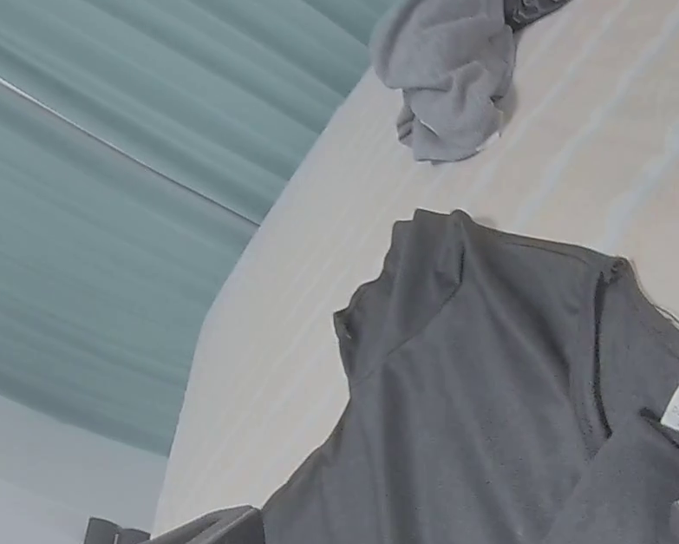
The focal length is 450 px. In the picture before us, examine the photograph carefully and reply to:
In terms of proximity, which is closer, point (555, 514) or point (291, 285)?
point (555, 514)

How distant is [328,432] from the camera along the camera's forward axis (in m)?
0.407

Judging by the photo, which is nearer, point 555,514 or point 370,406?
point 555,514

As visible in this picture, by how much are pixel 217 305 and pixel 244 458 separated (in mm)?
1037

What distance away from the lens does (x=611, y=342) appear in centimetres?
18.4

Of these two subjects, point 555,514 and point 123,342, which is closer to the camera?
point 555,514

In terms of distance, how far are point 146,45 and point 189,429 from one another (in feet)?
4.118

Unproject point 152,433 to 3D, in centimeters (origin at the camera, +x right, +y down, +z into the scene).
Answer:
(-112.8, 91.6, 254.0)

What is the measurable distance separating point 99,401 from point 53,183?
4.063ft

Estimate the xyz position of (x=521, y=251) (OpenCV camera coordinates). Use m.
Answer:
(0.113, -0.014, 0.264)

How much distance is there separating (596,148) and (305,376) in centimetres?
39.0

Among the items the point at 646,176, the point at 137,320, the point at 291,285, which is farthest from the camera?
the point at 137,320

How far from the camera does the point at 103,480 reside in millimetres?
2314

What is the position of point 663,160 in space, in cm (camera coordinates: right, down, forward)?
(17.3, -6.4, 19.8)

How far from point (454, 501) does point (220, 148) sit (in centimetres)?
163.8

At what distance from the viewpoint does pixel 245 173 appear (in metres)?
1.719

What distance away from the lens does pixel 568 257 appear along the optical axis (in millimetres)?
226

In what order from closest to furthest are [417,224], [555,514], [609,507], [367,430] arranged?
[609,507], [555,514], [367,430], [417,224]

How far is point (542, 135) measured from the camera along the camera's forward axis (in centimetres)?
31.2

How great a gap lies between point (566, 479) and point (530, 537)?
33 millimetres

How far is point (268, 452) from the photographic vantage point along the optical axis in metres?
0.528

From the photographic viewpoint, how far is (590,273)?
20.2 centimetres

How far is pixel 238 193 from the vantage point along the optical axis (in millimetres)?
1760
